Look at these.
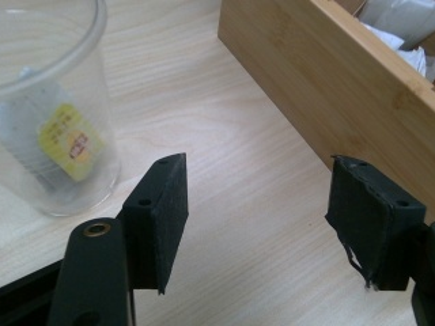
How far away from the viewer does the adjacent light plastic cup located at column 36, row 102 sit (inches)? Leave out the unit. 3.2
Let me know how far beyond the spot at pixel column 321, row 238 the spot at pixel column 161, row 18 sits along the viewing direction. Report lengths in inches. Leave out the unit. 3.4
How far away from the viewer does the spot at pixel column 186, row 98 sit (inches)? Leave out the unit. 8.0
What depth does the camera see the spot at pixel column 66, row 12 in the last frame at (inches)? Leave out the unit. 4.4
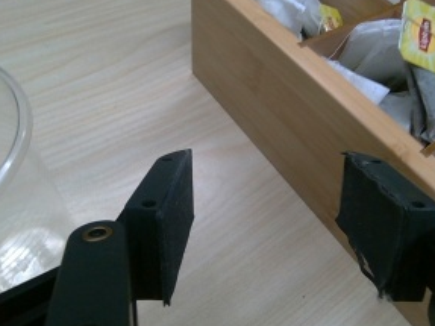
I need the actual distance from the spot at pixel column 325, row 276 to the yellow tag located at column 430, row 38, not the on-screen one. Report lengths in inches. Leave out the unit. 4.8
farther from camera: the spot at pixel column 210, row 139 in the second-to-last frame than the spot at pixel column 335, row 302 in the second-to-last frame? yes
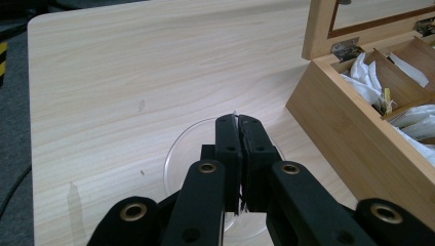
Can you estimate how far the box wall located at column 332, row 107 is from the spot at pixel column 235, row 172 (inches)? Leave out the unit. 6.7
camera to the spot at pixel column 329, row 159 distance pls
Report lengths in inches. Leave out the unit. 9.4
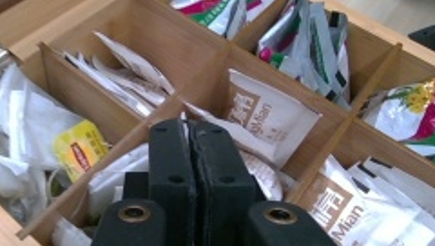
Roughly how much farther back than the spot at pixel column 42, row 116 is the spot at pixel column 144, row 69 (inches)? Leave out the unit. 1.9
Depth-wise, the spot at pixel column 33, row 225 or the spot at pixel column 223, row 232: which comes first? spot at pixel column 223, row 232
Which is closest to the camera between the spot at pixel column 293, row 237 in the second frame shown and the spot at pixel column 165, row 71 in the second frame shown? spot at pixel column 293, row 237 in the second frame shown
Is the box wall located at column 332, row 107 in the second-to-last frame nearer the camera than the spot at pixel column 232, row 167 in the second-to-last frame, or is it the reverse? spot at pixel column 232, row 167 in the second-to-last frame
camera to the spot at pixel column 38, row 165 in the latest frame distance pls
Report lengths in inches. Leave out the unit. 6.1
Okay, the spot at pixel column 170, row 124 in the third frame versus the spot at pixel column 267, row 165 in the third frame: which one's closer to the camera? spot at pixel column 267, row 165 in the third frame
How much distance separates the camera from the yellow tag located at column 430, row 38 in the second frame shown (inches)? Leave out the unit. 5.2
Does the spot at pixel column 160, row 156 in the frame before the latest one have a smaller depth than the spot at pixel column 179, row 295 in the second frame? no
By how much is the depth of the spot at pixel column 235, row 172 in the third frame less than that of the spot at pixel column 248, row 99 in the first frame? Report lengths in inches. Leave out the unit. 4.9
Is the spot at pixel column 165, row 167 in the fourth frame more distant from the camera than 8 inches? no
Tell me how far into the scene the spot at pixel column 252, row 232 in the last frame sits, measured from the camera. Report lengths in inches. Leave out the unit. 2.9
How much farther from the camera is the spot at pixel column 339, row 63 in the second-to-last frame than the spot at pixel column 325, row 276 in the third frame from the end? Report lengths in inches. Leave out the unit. 2.3
